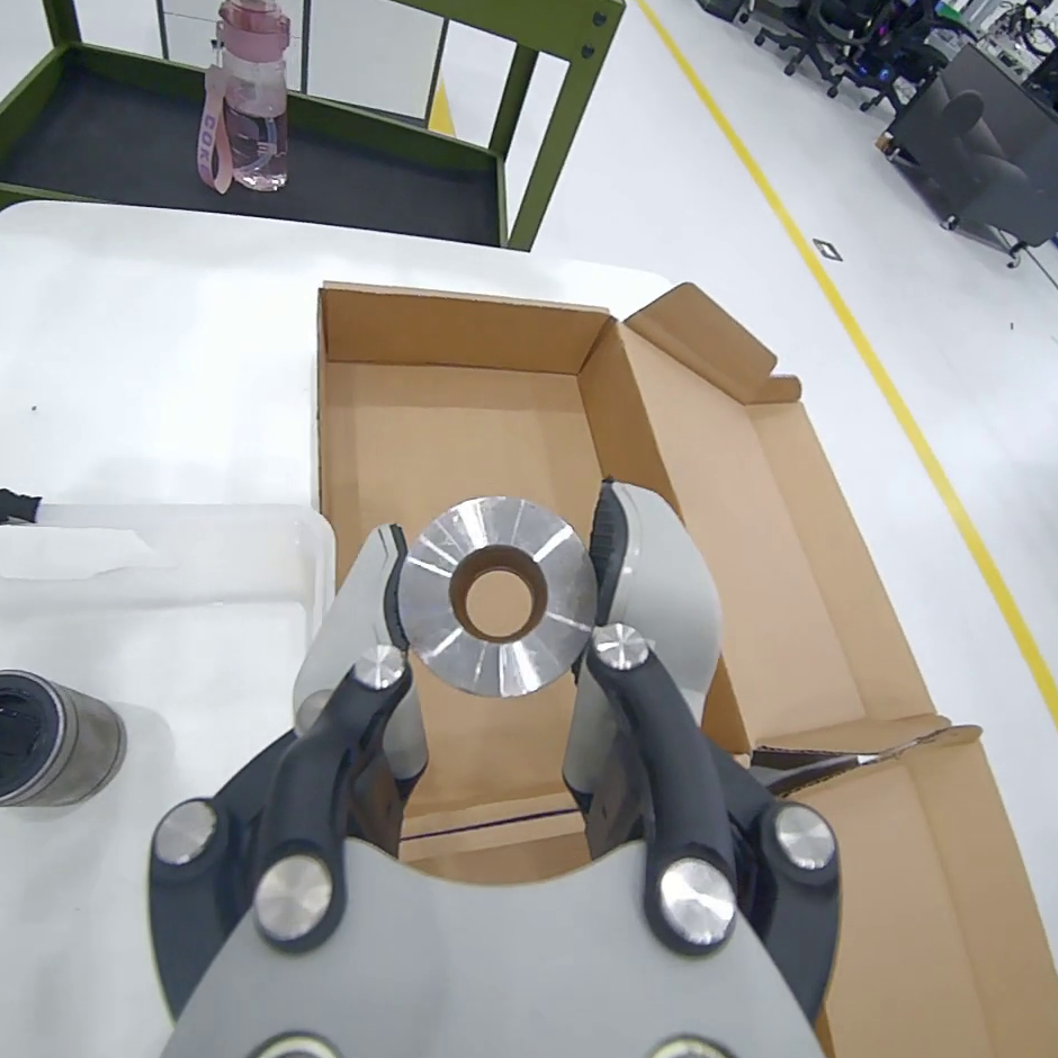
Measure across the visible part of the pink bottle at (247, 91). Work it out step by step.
True size ≈ 7.3 cm
Opposite edges: (224, 91), (286, 91)
Size in pixels = 286 − 224 = 62 px
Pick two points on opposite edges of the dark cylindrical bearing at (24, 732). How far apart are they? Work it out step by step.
True size ≈ 5.2 cm
Opposite edges: (24, 672), (24, 805)
Size in pixels = 805 − 672 = 133 px
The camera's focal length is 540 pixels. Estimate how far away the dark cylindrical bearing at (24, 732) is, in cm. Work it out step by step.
Depth = focal length × true size ÷ size in pixels = 540 × 5.2 ÷ 133 = 21.1 cm
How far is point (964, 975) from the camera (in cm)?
32.6
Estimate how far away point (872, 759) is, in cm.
26.4
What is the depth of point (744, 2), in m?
3.04
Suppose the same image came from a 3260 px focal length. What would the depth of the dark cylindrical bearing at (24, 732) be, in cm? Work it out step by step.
Depth = focal length × true size ÷ size in pixels = 3260 × 5.2 ÷ 133 = 127.5 cm
